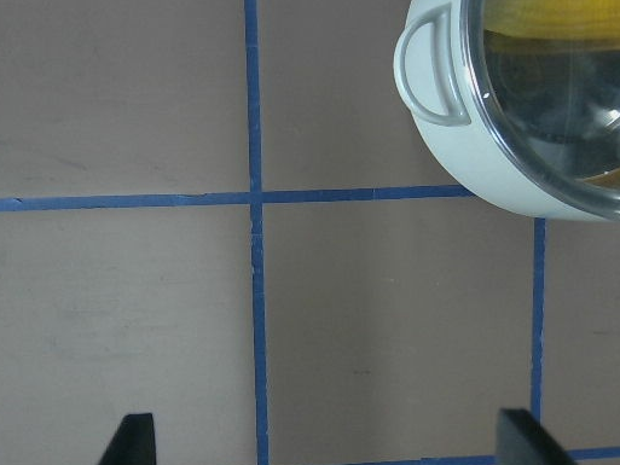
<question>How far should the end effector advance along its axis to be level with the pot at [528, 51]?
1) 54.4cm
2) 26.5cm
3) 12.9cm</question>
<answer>2) 26.5cm</answer>
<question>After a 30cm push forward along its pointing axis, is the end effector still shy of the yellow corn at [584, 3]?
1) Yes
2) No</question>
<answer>2) No</answer>
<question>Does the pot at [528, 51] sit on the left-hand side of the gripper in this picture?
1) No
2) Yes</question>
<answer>1) No</answer>
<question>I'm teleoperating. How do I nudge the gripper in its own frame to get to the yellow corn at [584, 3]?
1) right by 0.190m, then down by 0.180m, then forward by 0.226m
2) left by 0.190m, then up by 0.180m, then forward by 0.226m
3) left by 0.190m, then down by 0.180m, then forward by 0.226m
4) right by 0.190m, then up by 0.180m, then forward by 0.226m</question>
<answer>4) right by 0.190m, then up by 0.180m, then forward by 0.226m</answer>
